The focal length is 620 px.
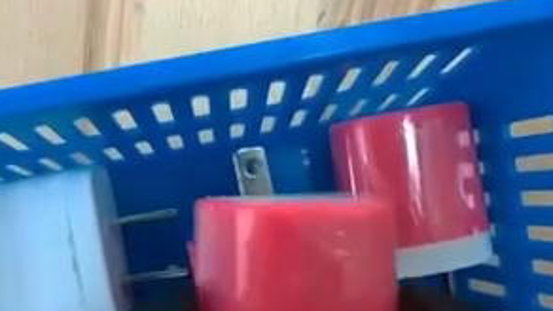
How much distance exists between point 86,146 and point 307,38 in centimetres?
4.9

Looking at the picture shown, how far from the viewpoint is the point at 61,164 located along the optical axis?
0.391 feet

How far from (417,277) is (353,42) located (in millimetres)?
60

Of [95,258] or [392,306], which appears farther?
[95,258]

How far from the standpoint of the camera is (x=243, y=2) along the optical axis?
15.4 cm

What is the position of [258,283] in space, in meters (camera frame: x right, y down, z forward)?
(-0.003, 0.019, 0.088)

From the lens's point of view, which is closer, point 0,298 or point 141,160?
point 0,298

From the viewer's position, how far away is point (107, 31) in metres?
0.150

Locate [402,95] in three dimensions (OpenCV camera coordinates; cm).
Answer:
(2.6, -1.2, 13.1)

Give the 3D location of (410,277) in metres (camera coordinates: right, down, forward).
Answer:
(0.027, 0.025, 0.123)

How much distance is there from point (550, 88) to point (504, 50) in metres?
0.011

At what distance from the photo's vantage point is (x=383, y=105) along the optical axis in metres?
0.137

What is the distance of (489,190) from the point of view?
13.3 cm

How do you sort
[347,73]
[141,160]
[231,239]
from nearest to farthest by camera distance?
[231,239] → [347,73] → [141,160]

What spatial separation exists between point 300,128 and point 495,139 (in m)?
0.041

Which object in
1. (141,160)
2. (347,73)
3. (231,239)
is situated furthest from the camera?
(141,160)

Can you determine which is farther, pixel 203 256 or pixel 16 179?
pixel 16 179

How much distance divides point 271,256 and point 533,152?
61mm

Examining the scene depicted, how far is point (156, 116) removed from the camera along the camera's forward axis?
110mm

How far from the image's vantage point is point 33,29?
0.148 m

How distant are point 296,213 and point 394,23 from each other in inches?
1.36

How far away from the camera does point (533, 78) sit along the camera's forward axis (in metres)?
0.113

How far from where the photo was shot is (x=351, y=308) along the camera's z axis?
9.0 centimetres
